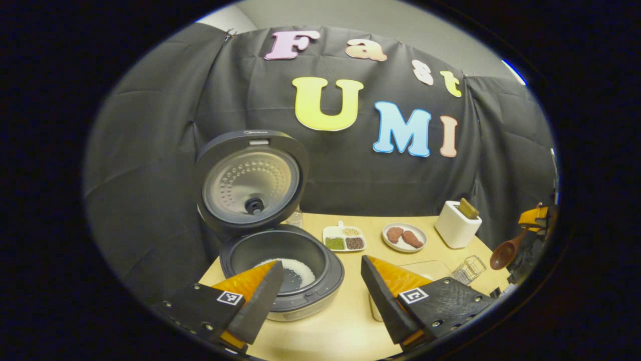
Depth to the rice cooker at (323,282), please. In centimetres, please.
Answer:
25.5
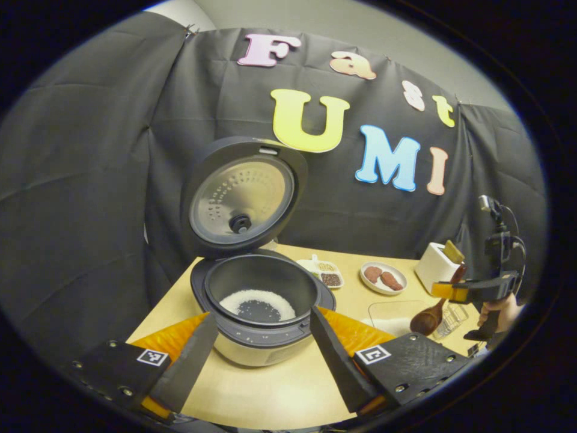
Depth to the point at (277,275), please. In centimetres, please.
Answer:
44.9
